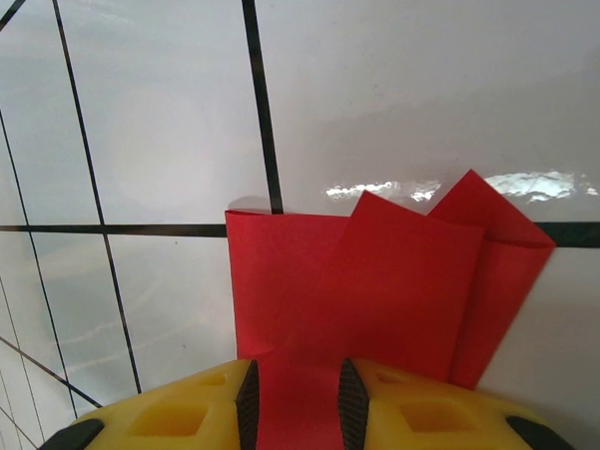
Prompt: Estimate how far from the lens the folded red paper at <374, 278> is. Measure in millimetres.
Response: 82 mm

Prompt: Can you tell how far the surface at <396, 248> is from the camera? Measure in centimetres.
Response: 7.7 cm

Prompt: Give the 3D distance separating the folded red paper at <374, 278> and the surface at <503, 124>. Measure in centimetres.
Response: 3.7 cm

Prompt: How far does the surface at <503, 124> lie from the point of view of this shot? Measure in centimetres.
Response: 6.2 cm

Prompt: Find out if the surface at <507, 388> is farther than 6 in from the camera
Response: No

